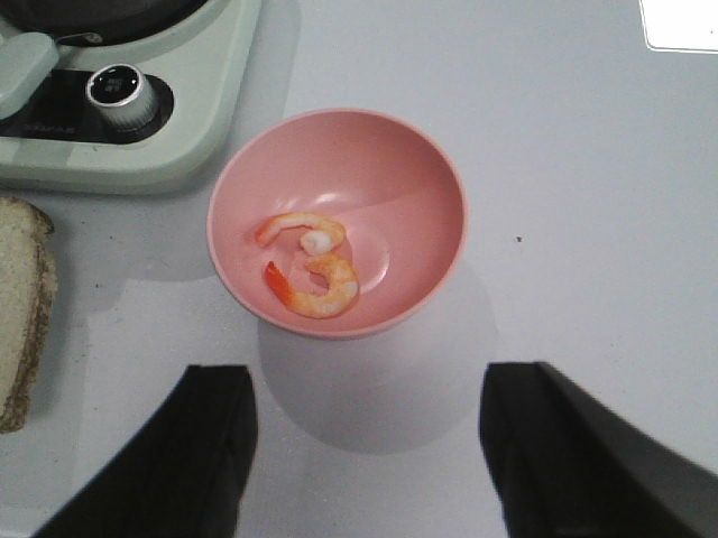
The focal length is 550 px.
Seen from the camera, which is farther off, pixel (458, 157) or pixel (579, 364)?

pixel (458, 157)

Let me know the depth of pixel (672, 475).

7.1 cm

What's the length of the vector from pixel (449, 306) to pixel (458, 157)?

10.6 cm

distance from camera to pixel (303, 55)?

41.4 cm

